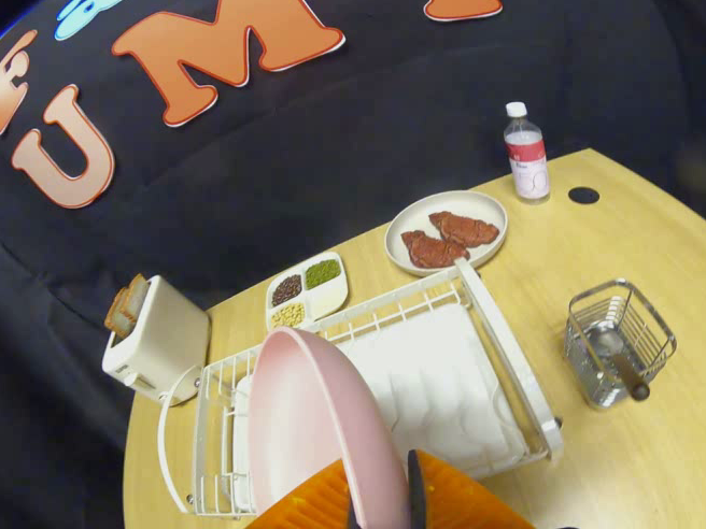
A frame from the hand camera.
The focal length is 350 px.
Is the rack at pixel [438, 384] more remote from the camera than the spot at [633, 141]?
No

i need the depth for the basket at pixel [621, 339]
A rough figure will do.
27 centimeters

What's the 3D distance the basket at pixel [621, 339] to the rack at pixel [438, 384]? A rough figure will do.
21 centimeters

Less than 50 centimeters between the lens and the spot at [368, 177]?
No

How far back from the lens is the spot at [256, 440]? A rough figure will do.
23 centimeters

